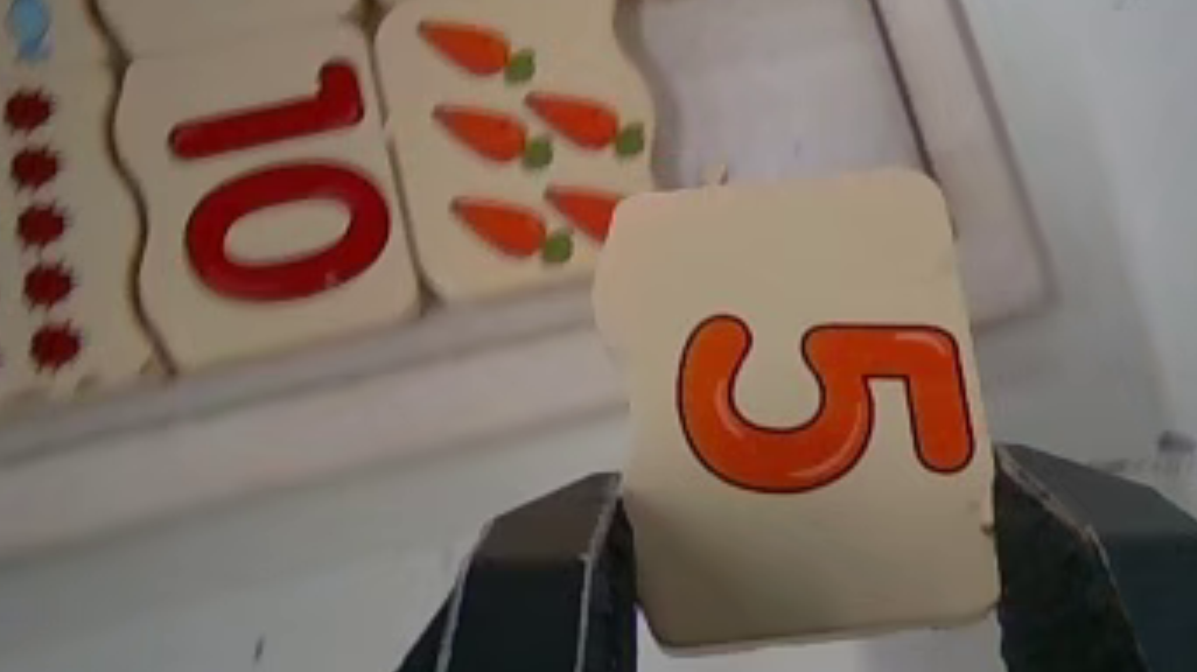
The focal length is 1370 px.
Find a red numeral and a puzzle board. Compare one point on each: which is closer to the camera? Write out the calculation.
Red numeral: pixel (855, 358), depth ≈ 9.9 cm
Puzzle board: pixel (824, 64), depth ≈ 15.2 cm
Compare the depths: 9.9 < 15.2
Answer: red numeral
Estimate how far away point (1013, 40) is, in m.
0.16
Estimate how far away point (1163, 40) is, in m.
0.16
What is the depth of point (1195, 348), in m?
0.15
